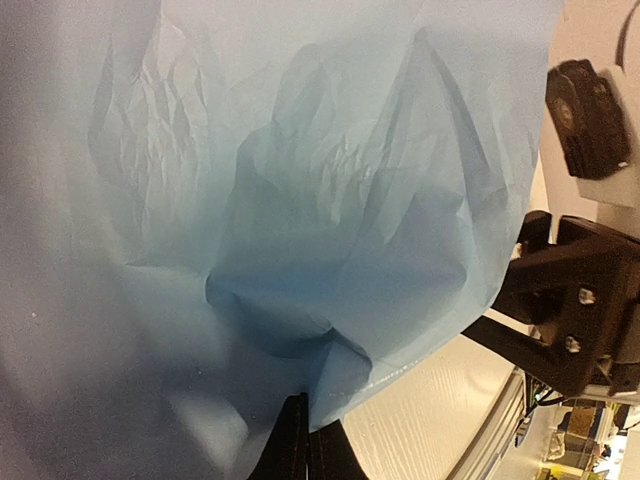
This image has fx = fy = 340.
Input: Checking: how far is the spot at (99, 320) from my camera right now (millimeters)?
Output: Relative to the camera, the spot at (99, 320) sits at a depth of 99 mm.
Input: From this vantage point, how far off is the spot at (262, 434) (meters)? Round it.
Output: The estimated depth of the spot at (262, 434) from the camera is 0.14 m.
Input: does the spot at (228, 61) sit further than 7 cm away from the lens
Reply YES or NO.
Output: YES
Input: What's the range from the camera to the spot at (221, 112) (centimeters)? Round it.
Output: The range from the camera to the spot at (221, 112) is 13 cm.
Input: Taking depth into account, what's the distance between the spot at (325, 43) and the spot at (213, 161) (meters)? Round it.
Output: The actual distance between the spot at (325, 43) and the spot at (213, 161) is close to 0.09 m.
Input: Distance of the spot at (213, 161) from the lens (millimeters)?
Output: The camera is separated from the spot at (213, 161) by 123 mm.
